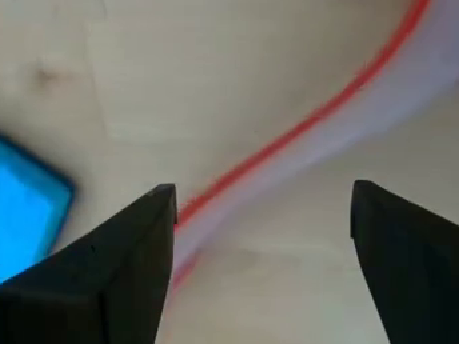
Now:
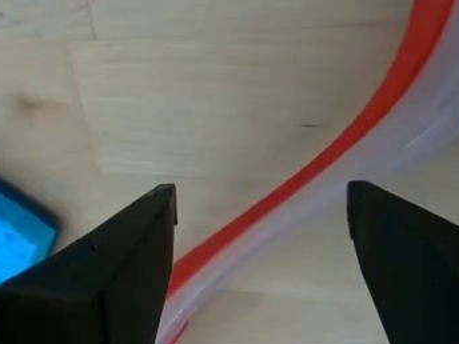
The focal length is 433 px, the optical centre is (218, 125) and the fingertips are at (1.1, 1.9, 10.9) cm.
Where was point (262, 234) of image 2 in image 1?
[255, 192]
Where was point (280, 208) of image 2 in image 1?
[271, 169]
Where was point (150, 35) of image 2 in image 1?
[155, 12]
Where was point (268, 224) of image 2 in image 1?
[261, 184]
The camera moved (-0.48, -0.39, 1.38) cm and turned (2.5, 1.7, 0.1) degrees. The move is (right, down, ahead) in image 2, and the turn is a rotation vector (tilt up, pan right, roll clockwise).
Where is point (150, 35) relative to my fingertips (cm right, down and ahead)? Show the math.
In image 1: (155, 12)
Lens distortion: small
Without the rotation = (155, 12) rotated by (-2.5, -1.7, -0.1) degrees = (142, 32)
Disparity in x = 142 - 150 = -8 px, too small to triangulate
Depth ≈ 12.9 cm
Right of the camera = (x - centre x) * depth / focal length = (150 - 218) * 12.9 / 433 = -2.0 cm
Down from the camera = (y - centre y) * depth / focal length = (35 - 125) * 12.9 / 433 = -2.7 cm
Offset = (right, down, depth) - fingertips = (-2.0, -2.7, 12.9) - (1.1, 1.9, 10.9) = (-3.1, -4.6, 2.0) cm
Between the fingers? no
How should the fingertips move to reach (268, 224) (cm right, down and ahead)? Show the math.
In image 1: (261, 184)
Lens distortion: small
Without the rotation = (261, 184) rotated by (-2.5, -1.7, -0.1) degrees = (248, 203)
Disparity in y = 203 - 224 = -21 px
Pixels from centre = 203 - 125 = 78 px
Depth = (focal length * move down - pixels from centre * move ahead) / disparity = (433 * (-0.39) - 78 * 1.38) / (-21) = (-168.87 - 107.64) / (-21) = -276.51 / (-21) = 13.2 cm
Right of the camera = (x - centre x) * depth / focal length = (268 - 218) * 13.2 / 433 = 1.5 cm
Down from the camera = (y - centre y) * depth / focal length = (224 - 125) * 13.2 / 433 = 3.0 cm
Offset = (right, down, depth) - fingertips = (1.5, 3.0, 13.2) - (1.1, 1.9, 10.9) = (0.4, 1.1, 2.3) cm
Between the fingers? no
